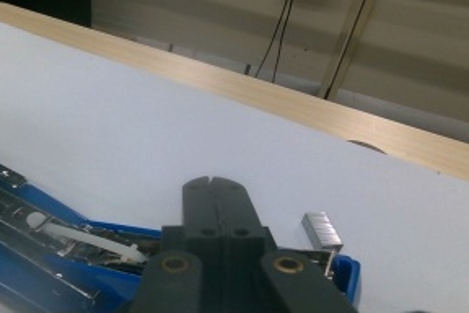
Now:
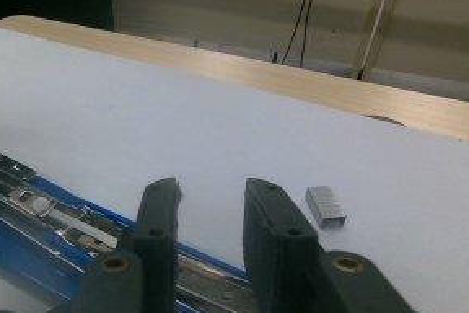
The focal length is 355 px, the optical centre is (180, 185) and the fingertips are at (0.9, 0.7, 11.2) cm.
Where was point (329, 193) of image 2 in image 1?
[325, 220]
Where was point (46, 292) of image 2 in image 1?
[37, 312]
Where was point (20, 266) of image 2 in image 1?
[11, 284]
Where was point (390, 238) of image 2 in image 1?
[382, 267]
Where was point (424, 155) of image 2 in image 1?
[407, 185]
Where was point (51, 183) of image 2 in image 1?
[44, 193]
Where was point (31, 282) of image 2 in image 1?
[22, 301]
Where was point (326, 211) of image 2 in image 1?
[324, 237]
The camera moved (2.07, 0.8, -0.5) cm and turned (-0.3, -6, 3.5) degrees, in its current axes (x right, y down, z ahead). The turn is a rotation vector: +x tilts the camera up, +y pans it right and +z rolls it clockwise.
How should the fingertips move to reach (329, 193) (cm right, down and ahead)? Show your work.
Match in image 1: (325, 220)
Lens distortion: small
Without the rotation = (325, 220) rotated by (0.3, 6, -3.5) degrees = (372, 209)
Shift in x = 372 - 329 = 43 px
Pixels from centre = 372 - 180 = 192 px
Depth = (focal length × move right - pixels from centre × move ahead) / shift = (355 × 2.07 - 192 × (-0.5)) / 43 = (734.85 - (-96)) / 43 = 830.85 / 43 = 19.3 cm
Right of the camera = (x - centre x) × depth / focal length = (329 - 180) × 19.3 / 355 = 8.1 cm
Down from the camera = (y - centre y) × depth / focal length = (193 - 185) × 19.3 / 355 = 0.4 cm
Offset = (right, down, depth) - fingertips = (8.1, 0.4, 19.3) - (0.9, 0.7, 11.2) = (7.2, -0.3, 8.1) cm
Would closing now pinch that exact spot? no
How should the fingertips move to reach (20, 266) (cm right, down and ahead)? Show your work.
Match in image 1: (11, 284)
Lens distortion: small
Without the rotation = (11, 284) rotated by (0.3, 6, -3.5) degrees = (61, 287)
Shift in x = 61 - 20 = 41 px
Pixels from centre = 61 - 180 = -119 px
Depth = (focal length × move right - pixels from centre × move ahead) / shift = (355 × 2.07 - (-119) × (-0.5)) / 41 = (734.85 - 59.5) / 41 = 675.35 / 41 = 16.5 cm
Right of the camera = (x - centre x) × depth / focal length = (20 - 180) × 16.5 / 355 = -7.4 cm
Down from the camera = (y - centre y) × depth / focal length = (266 - 185) × 16.5 / 355 = 3.8 cm
Offset = (right, down, depth) - fingertips = (-7.4, 3.8, 16.5) - (0.9, 0.7, 11.2) = (-8.3, 3.1, 5.3) cm
Would closing now pinch that exact spot? no
